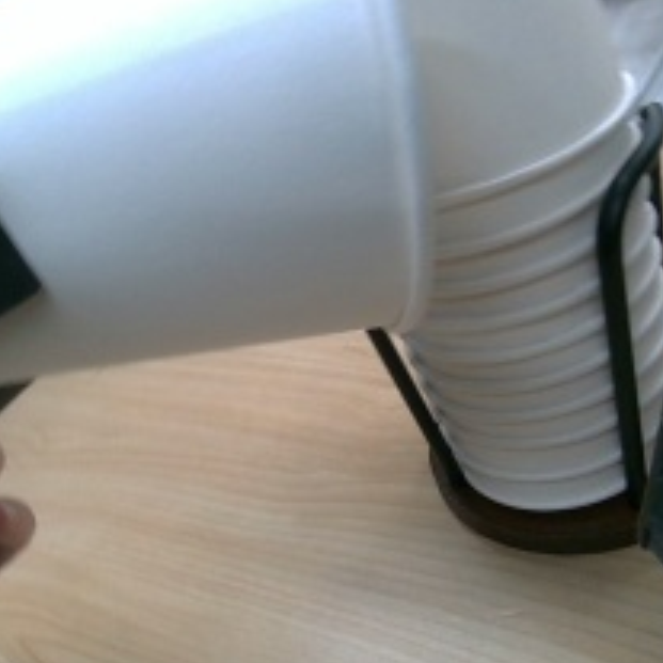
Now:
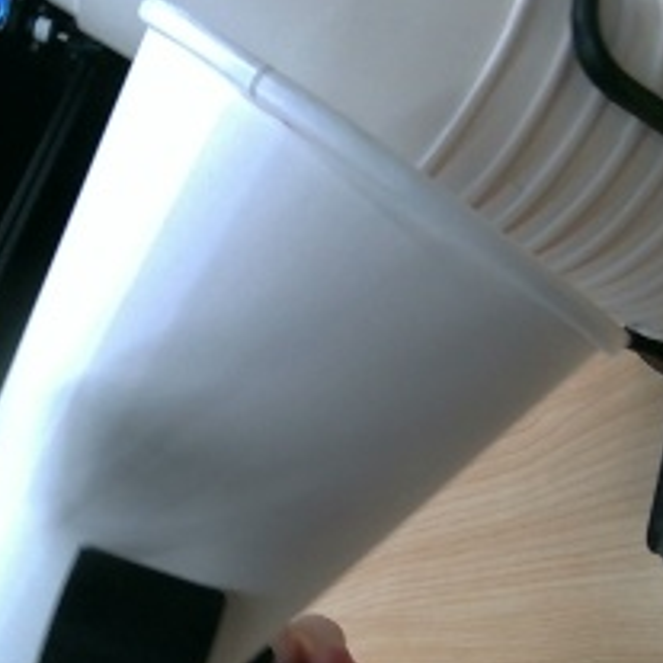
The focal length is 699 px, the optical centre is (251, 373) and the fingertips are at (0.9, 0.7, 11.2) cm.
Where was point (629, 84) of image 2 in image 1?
[615, 255]
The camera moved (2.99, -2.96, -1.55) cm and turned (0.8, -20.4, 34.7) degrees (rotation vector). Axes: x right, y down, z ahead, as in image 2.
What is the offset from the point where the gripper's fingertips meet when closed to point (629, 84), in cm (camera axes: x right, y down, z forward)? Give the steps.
Match in image 1: (615, 255)
Lens distortion: small
With the camera's turn undone = (615, 255) rotated by (-0.8, 20.4, -34.7) degrees = (813, -88)
Parallax in x = 813 - 629 = 184 px
Pixels from centre = 813 - 251 = 562 px
Depth = (focal length · move right - pixels from centre · move ahead) / parallax = (699 · 2.99 - 562 · (-1.55)) / 184 = (2090.01 - (-871.1)) / 184 = 2961.11 / 184 = 16.1 cm
Right of the camera = (x - centre x) · depth / focal length = (629 - 251) · 16.1 / 699 = 8.7 cm
Down from the camera = (y - centre y) · depth / focal length = (84 - 373) · 16.1 / 699 = -6.7 cm
Offset = (right, down, depth) - fingertips = (8.7, -6.7, 16.1) - (0.9, 0.7, 11.2) = (7.8, -7.4, 4.9) cm
Between the fingers? no
